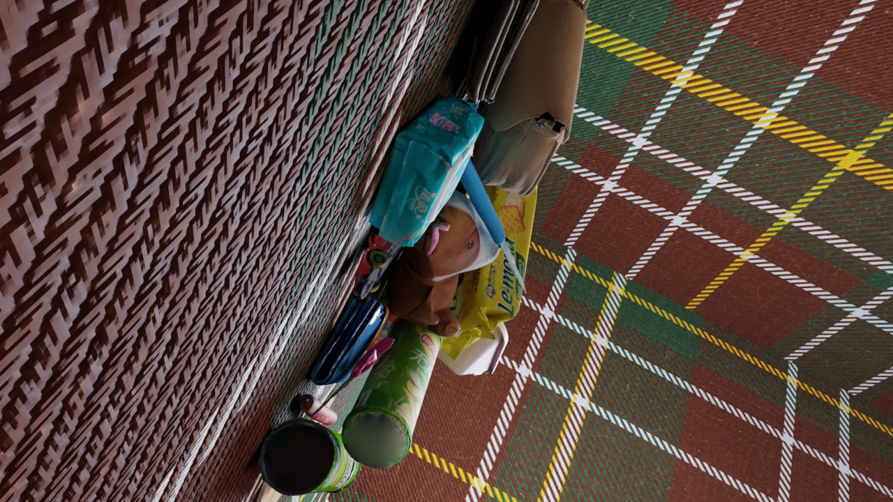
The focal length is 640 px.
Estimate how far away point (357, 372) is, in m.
0.665
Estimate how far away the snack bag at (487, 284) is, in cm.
85.0
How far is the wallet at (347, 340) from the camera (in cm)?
70.3
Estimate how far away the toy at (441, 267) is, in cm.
71.2
